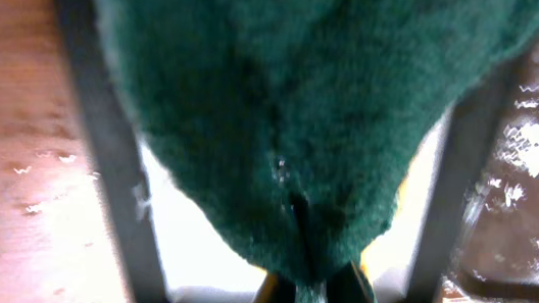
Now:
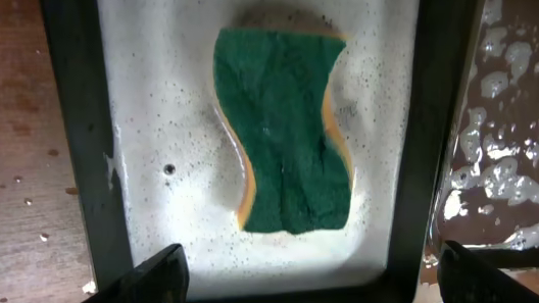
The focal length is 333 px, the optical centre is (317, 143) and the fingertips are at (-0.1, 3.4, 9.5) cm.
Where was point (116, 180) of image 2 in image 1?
[147, 220]
